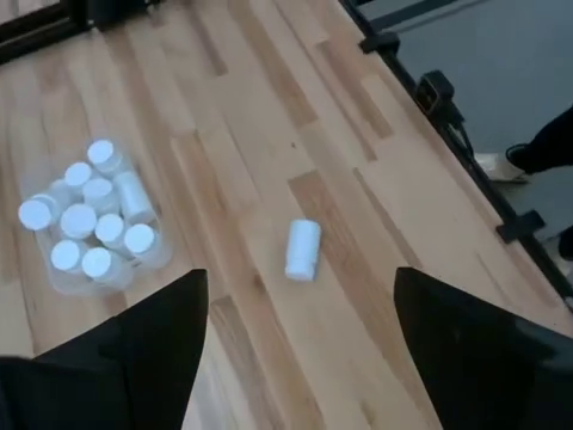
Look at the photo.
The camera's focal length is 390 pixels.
1. gripper has to go left to reach the bottle at (149, 250)?
1) No
2) Yes
2
2. How much farther forward along the gripper's axis is the bottle at (149, 250) than the fingertips?
1) 3.1 inches
2) 25.9 inches
3) 12.8 inches
4) 6.3 inches
3
